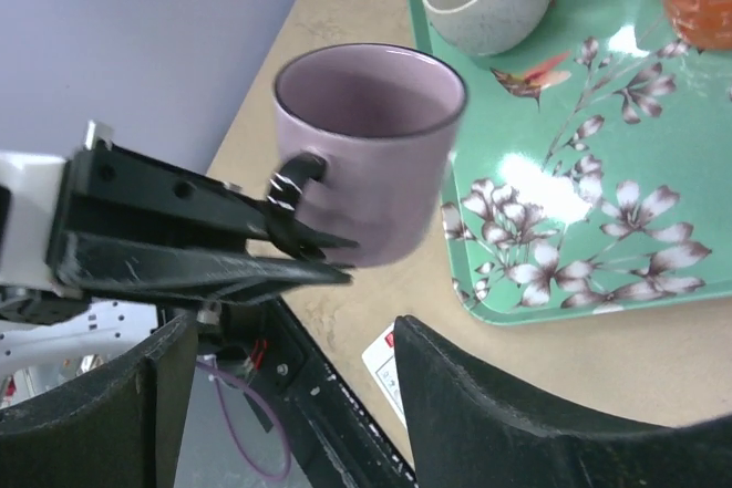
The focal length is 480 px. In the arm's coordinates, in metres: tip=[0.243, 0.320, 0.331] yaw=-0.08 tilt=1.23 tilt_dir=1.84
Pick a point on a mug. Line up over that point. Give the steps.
Mug: pixel (375, 145)
Going straight down, the gripper lands at: (584, 347)
Offset right in the image ~ 0.000 m
Offset up in the image ~ 0.075 m
Image right, in the arm's axes = (cos(yaw), sin(yaw)) = (cos(-0.08), sin(-0.08)) = (0.997, -0.080)
Image up, in the arm's axes = (-sin(yaw), cos(yaw)) = (0.080, 0.997)
Move = offset right * image right + offset up * image up = 0.000 * (0.997, -0.080) + 0.075 * (0.080, 0.997) = (0.006, 0.075) m
Target = tip + move = (0.243, 0.320) + (0.006, 0.075) = (0.249, 0.395) m
Length of the move = sqrt(0.006**2 + 0.075**2) = 0.075 m
Lined up before moving (within 0.02 m)? 0.075 >= 0.02, so no
